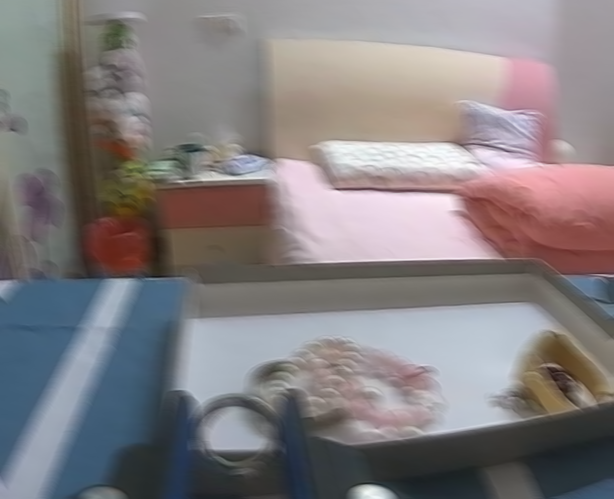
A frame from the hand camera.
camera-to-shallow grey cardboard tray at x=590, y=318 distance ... 0.4 metres.
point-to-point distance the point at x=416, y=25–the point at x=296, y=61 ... 0.6 metres.
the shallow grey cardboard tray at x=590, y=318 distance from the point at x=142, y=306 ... 0.4 metres.
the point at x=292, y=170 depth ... 2.0 metres.
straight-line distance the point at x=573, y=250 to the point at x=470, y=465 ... 1.1 metres.
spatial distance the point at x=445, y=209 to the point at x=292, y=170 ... 0.7 metres.
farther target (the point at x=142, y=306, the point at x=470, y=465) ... The point at x=142, y=306.
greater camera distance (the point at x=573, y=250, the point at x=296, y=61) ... The point at x=296, y=61.
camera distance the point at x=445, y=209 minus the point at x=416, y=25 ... -0.4 metres.
